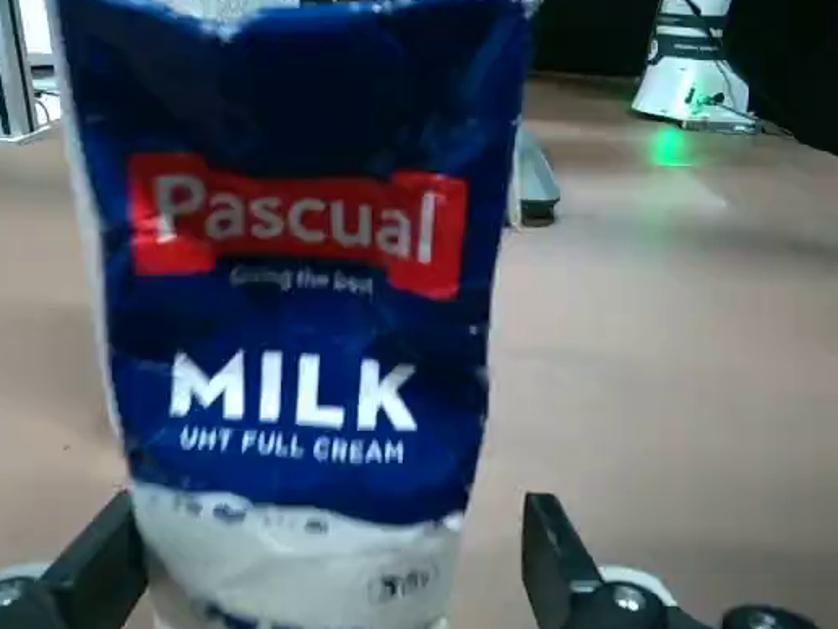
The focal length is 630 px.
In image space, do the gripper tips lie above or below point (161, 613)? above
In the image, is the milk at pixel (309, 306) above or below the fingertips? above
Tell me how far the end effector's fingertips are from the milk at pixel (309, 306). 7.1 cm
